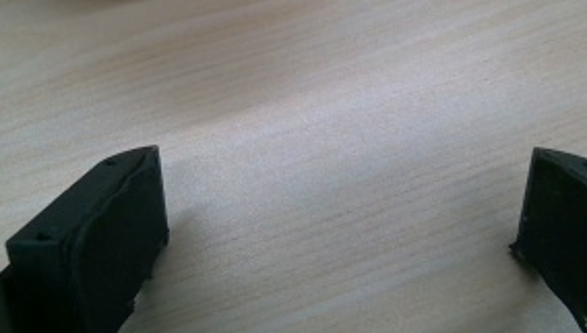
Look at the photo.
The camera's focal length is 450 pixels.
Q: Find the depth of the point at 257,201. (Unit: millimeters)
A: ~110mm
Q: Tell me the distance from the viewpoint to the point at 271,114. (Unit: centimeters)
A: ~12.0cm
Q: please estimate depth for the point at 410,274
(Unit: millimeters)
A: ~102mm
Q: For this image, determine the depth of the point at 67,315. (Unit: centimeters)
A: ~6.4cm
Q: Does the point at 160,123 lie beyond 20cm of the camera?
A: no
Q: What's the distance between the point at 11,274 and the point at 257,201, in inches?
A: ~2.2in
